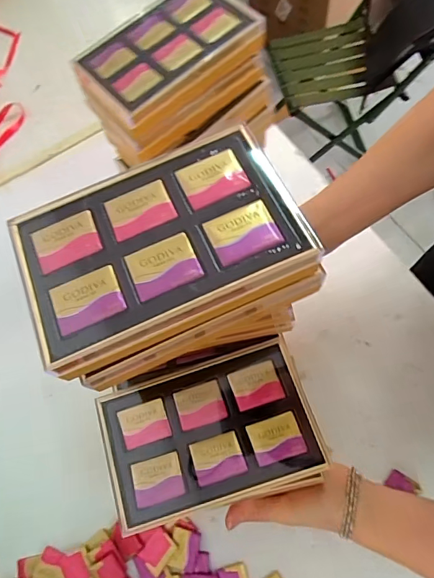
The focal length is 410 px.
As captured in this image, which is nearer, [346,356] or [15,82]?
[346,356]

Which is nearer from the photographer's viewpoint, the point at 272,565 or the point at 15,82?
the point at 272,565

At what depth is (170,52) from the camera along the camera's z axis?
391 millimetres

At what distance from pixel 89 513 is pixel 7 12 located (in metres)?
1.029

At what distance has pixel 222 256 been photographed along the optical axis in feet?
0.777

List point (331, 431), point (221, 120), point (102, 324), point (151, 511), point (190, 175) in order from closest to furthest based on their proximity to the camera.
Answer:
point (102, 324) < point (190, 175) < point (151, 511) < point (221, 120) < point (331, 431)

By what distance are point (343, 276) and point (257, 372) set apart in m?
0.274

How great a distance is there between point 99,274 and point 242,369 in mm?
164

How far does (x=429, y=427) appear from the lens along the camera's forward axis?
0.534 meters

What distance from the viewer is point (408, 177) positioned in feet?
1.269

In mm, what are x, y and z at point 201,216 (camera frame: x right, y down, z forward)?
(-10, -44, 248)

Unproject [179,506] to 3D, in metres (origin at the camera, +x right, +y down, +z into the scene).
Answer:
(-0.030, 0.167, 0.325)

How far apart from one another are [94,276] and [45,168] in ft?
1.852

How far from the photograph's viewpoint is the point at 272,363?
1.158ft

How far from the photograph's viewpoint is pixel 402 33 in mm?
1123

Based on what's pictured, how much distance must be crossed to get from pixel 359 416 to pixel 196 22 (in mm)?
489

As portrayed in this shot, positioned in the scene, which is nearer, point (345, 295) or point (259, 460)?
point (259, 460)

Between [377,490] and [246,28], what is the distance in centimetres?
43.8

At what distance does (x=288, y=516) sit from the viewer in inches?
14.18

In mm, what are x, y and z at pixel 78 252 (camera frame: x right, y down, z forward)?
(-84, -22, 244)

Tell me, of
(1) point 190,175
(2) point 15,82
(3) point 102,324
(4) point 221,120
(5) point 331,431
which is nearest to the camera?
(3) point 102,324

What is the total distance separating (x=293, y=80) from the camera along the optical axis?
4.000ft

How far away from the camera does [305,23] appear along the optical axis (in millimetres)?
1575
